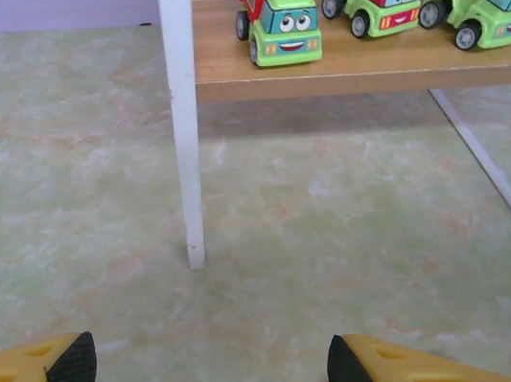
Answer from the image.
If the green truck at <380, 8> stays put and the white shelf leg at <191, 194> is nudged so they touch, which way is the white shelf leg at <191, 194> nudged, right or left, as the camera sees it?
right

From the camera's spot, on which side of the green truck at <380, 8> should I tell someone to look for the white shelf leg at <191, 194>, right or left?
left

